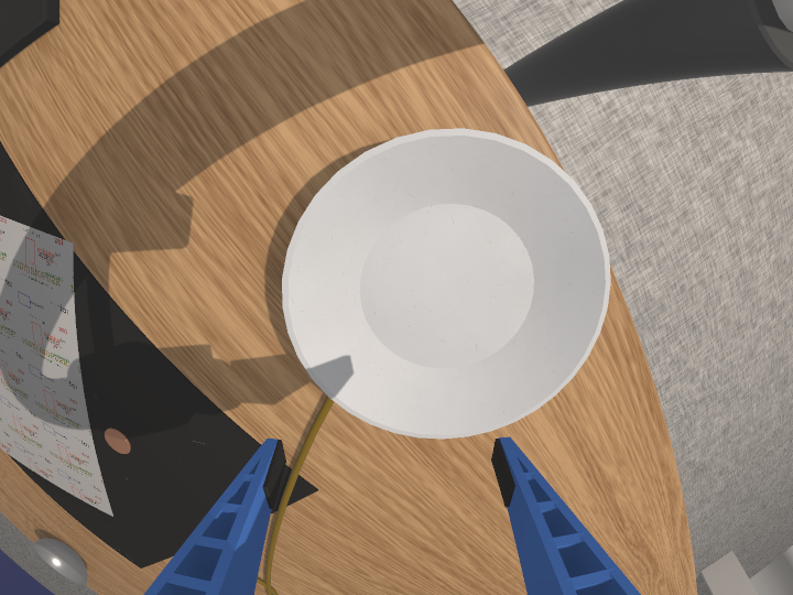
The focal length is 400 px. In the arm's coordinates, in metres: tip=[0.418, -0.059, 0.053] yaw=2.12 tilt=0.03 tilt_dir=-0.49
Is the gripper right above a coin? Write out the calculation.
Coin: at (117, 441)
Spot straight below the gripper: (392, 321)
Error right in the picture: about -0.220 m
Error up in the picture: about -0.110 m
Picture right, in the arm's axes = (cos(yaw), sin(yaw)) = (cos(2.12), sin(2.12)) = (-0.522, 0.853)
Picture up, in the arm's axes = (-sin(yaw), cos(yaw)) = (-0.853, -0.522)
Move = error right * picture right + error up * picture up = -0.220 * (-0.522, 0.853) + (-0.110) * (-0.853, -0.522) = (0.209, -0.130) m
Goal = tip + move = (0.418, -0.059) + (0.209, -0.130) = (0.627, -0.189) m
Length of the move = sqrt(0.209^2 + (-0.130)^2) = 0.246 m
Lined up (within 0.02 m)? 0.246 >= 0.02, so no
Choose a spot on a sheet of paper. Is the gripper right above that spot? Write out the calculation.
Sheet of paper: at (44, 365)
Spot straight below the gripper: (392, 321)
Error right in the picture: about -0.276 m
Error up in the picture: about -0.045 m
Picture right, in the arm's axes = (cos(yaw), sin(yaw)) = (cos(2.12), sin(2.12)) = (-0.522, 0.853)
Picture up, in the arm's axes = (-sin(yaw), cos(yaw)) = (-0.853, -0.522)
Move = error right * picture right + error up * picture up = -0.276 * (-0.522, 0.853) + (-0.045) * (-0.853, -0.522) = (0.182, -0.212) m
Goal = tip + move = (0.418, -0.059) + (0.182, -0.212) = (0.600, -0.271) m
Length of the move = sqrt(0.182^2 + (-0.212)^2) = 0.279 m
Lined up (within 0.02 m)? 0.279 >= 0.02, so no
